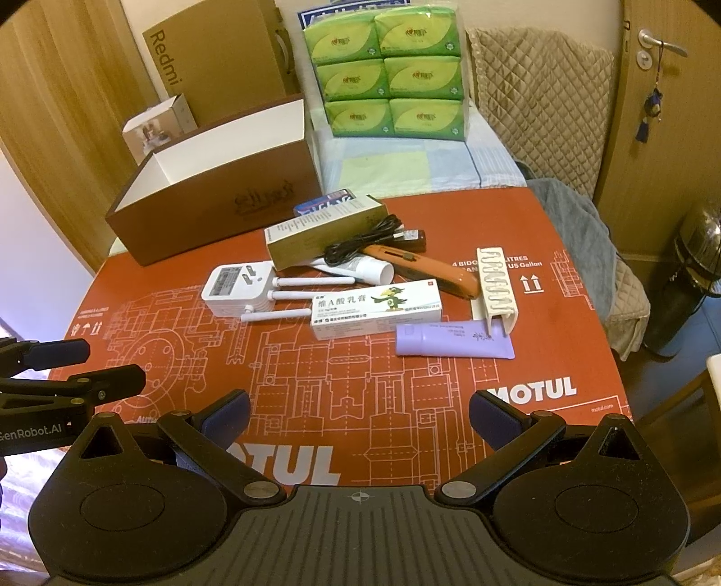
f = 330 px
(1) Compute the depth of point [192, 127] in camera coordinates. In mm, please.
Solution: That's 636 millimetres.
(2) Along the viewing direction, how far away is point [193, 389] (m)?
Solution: 0.331 metres, roughly.
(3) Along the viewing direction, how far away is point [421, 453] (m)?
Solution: Estimated at 0.255 metres.
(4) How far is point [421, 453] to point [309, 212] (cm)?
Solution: The distance is about 32.1 centimetres.
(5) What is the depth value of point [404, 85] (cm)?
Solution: That's 47.8 centimetres.
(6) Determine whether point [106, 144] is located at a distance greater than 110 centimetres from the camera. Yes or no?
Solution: No.
